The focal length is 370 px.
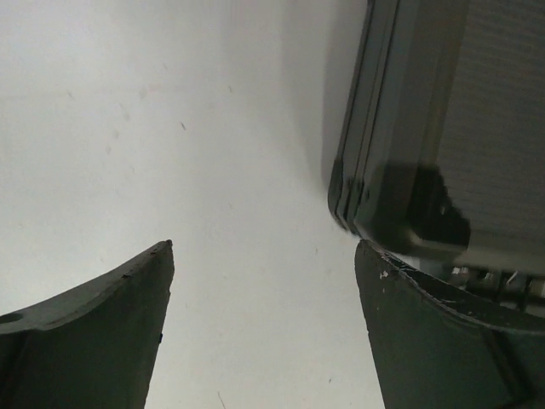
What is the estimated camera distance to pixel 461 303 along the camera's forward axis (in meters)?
0.085

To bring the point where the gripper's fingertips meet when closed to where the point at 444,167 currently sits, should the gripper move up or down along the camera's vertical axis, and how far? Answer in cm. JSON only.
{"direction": "up", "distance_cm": 3.9}

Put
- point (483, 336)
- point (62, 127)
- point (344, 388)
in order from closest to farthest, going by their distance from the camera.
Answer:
point (483, 336) < point (62, 127) < point (344, 388)

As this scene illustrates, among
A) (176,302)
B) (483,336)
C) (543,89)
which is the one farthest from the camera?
(176,302)

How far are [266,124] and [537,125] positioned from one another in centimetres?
16.4

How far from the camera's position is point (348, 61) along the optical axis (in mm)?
274

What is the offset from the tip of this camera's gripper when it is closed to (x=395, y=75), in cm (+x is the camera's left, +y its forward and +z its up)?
(-6.6, 3.7, 8.5)

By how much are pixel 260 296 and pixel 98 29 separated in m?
0.222

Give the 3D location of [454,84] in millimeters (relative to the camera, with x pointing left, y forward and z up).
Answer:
(-92, 186, 61)

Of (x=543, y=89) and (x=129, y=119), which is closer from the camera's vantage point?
(x=543, y=89)

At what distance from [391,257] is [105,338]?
89mm

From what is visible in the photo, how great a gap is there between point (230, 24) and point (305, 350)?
10.08 inches

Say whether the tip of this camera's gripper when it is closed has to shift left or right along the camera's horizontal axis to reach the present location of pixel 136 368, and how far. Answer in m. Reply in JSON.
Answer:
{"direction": "left", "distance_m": 0.036}

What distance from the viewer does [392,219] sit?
192 millimetres

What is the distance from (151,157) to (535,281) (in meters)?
0.321

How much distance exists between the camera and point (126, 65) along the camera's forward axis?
247mm

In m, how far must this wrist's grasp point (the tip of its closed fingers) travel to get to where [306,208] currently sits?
0.139

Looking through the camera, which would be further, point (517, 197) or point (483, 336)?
point (517, 197)

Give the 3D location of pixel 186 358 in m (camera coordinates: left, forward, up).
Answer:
(0.067, 0.283, -0.120)

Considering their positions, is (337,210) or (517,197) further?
(337,210)

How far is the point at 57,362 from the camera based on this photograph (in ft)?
0.220

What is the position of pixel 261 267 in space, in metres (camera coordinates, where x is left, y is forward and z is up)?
(0.009, 0.284, -0.049)

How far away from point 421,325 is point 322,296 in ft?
0.702

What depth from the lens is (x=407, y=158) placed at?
0.616ft

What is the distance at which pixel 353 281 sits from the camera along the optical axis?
299 millimetres

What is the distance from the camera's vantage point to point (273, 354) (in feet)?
0.968

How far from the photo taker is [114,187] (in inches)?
10.10
